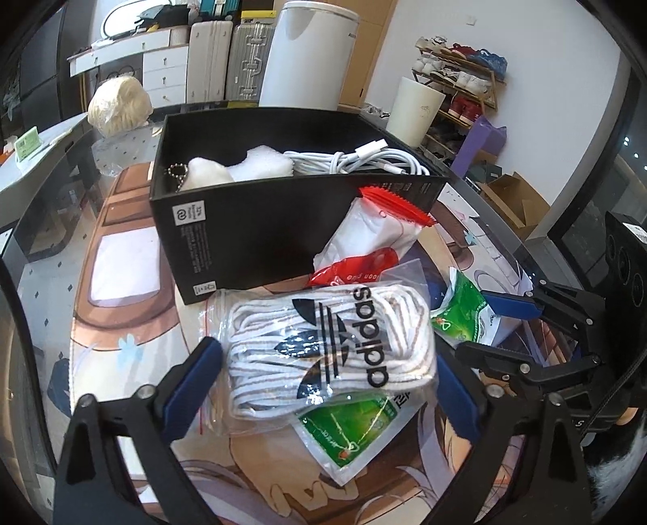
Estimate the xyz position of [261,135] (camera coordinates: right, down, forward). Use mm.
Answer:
(-50, -110, 180)

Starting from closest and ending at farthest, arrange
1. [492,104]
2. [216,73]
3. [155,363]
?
[155,363] < [492,104] < [216,73]

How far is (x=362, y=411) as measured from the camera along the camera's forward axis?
105mm

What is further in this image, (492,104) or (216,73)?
(216,73)

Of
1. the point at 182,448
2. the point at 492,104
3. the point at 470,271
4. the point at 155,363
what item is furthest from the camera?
the point at 492,104

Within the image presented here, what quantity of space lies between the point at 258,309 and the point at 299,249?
41mm

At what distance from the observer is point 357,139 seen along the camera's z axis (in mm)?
211

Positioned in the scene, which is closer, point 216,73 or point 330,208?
point 330,208

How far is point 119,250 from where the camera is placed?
136mm

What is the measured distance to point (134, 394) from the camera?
2.27 inches

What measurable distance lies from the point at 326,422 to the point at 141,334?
10.8 cm

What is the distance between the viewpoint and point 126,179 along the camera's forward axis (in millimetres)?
185

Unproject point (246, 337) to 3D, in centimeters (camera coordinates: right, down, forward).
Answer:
(-3.4, 3.1, 10.7)

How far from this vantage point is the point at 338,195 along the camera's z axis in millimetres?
116

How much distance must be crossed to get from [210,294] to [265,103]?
1.237ft

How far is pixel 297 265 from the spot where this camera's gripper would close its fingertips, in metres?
0.04

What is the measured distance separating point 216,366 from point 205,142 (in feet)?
0.53

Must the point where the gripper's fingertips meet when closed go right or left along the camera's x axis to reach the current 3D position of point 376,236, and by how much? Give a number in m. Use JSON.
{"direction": "right", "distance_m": 0.027}

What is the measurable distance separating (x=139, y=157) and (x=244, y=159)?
0.17 metres

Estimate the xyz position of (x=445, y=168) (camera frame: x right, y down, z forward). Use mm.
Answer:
(231, -188, 399)

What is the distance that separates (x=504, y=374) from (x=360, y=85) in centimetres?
285.4

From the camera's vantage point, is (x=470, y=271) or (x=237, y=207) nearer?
(x=237, y=207)

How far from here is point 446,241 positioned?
0.23 meters

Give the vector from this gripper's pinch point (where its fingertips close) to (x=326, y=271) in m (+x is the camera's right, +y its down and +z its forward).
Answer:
(0.002, -0.033, 0.008)

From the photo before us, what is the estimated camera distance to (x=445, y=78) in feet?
3.63

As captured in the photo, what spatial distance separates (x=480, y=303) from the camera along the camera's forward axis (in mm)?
163

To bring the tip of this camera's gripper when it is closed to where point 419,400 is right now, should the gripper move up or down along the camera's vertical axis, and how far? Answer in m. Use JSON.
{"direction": "down", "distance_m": 0.037}
